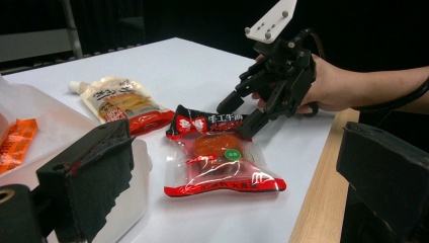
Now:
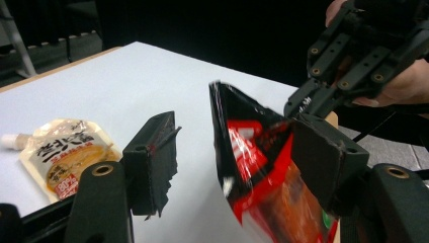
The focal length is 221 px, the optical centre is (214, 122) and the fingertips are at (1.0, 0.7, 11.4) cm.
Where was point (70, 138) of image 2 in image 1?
[117, 89]
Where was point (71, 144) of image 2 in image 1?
[118, 91]
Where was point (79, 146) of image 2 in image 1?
[124, 93]
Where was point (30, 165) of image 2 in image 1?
[88, 102]
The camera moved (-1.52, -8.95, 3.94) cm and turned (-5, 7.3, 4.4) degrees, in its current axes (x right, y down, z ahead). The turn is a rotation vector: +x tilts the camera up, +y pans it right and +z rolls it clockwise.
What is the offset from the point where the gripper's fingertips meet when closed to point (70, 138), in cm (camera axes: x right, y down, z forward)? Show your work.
Match in image 1: (117, 89)
Lens distortion: small
With the camera's turn undone = (117, 89) rotated by (5, -7.3, -4.4) degrees = (76, 75)
Parallax in y = 75 - 138 = -63 px
Pixels from centre = 75 - 122 = -47 px
Depth = (focal length * move down - pixels from centre * move ahead) / parallax = (221 * (-8.95) - (-47) * 3.94) / (-63) = (-1977.95 - (-185.18)) / (-63) = -1792.77 / (-63) = 28.5 cm
Right of the camera ~ -18.8 cm
Down from the camera ~ 2.1 cm
Offset = (right, down, depth) - fingertips = (-18.8, 2.1, 28.5) - (1.0, 0.7, 11.4) = (-19.8, 1.4, 17.1) cm
Would the fingertips close on that exact spot? no
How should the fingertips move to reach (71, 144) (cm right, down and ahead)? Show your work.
Match in image 1: (118, 91)
Lens distortion: small
With the camera's turn undone = (118, 91) rotated by (5, -7.3, -4.4) degrees = (77, 77)
Parallax in y = 77 - 144 = -67 px
Pixels from centre = 77 - 122 = -45 px
Depth = (focal length * move down - pixels from centre * move ahead) / parallax = (221 * (-8.95) - (-45) * 3.94) / (-67) = (-1977.95 - (-177.3)) / (-67) = -1800.65 / (-67) = 26.9 cm
Right of the camera ~ -17.7 cm
Down from the camera ~ 2.7 cm
Offset = (right, down, depth) - fingertips = (-17.7, 2.7, 26.9) - (1.0, 0.7, 11.4) = (-18.7, 2.0, 15.5) cm
Would the fingertips close on that exact spot? no
